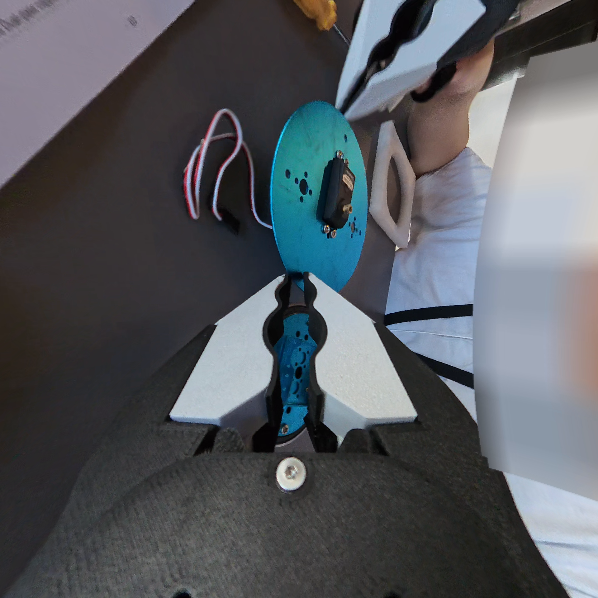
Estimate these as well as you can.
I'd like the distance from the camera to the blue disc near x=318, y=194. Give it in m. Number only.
0.157
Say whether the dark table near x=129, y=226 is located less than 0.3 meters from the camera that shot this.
Yes
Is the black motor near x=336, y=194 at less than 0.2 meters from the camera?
Yes
